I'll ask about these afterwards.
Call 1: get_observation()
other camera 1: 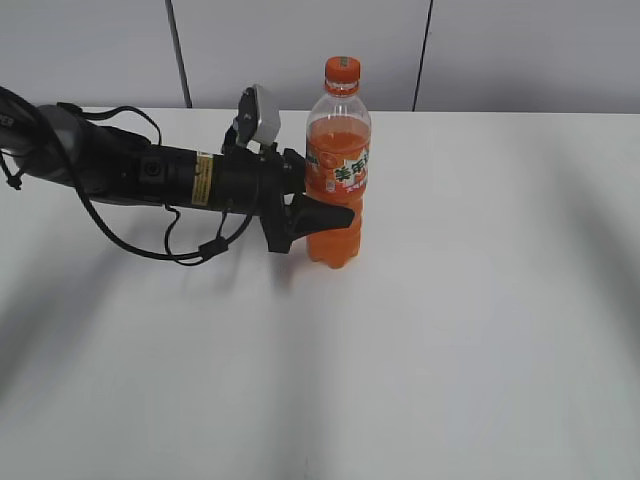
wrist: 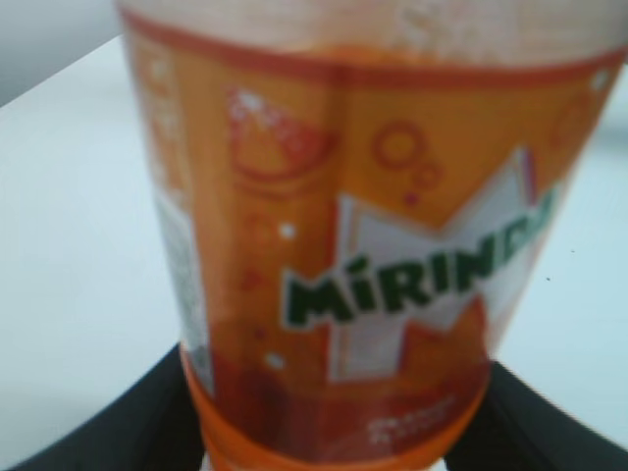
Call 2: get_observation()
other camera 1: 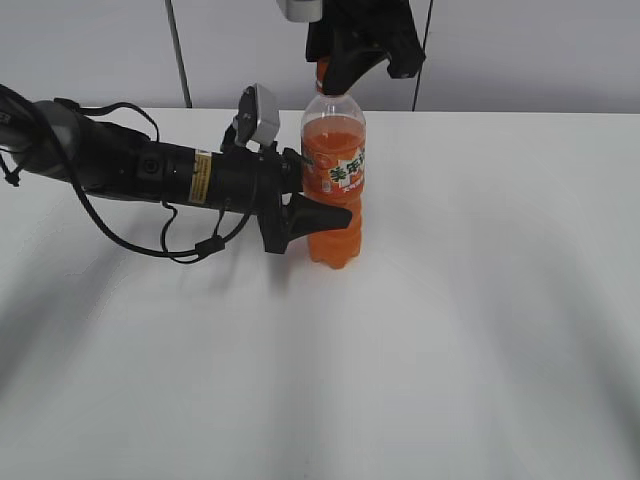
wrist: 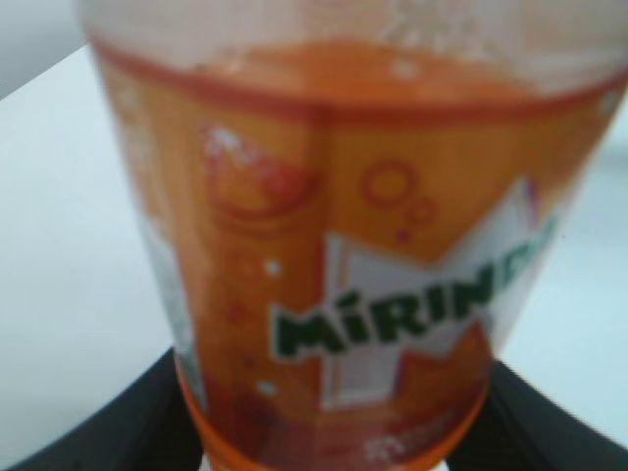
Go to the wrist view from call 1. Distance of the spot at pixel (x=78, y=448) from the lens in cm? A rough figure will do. 7cm
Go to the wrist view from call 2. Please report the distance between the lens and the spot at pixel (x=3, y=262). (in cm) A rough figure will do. 23cm
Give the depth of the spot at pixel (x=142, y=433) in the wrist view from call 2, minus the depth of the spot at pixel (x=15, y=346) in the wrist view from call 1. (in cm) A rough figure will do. -12cm
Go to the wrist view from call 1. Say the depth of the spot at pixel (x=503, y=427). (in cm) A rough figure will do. 8cm
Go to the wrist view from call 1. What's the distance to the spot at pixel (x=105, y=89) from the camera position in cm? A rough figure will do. 43cm
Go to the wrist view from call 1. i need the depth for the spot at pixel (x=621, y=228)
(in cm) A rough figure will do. 30cm
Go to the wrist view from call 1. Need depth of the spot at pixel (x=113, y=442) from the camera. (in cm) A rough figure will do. 7cm
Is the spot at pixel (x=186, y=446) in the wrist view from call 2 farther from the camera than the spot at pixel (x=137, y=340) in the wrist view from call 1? no
